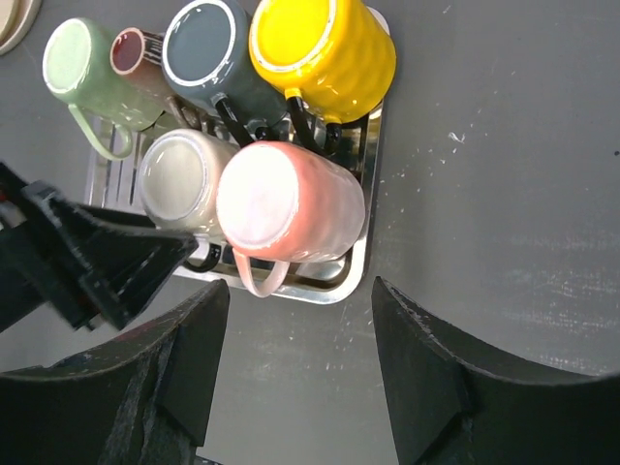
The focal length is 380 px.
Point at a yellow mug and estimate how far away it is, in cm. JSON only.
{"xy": [324, 52], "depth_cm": 24.5}
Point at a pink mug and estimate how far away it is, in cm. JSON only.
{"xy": [289, 205], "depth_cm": 24.3}
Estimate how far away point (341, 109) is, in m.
0.30
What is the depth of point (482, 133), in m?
0.29
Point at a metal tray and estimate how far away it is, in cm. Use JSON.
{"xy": [317, 283], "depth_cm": 33.8}
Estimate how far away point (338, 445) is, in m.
0.32
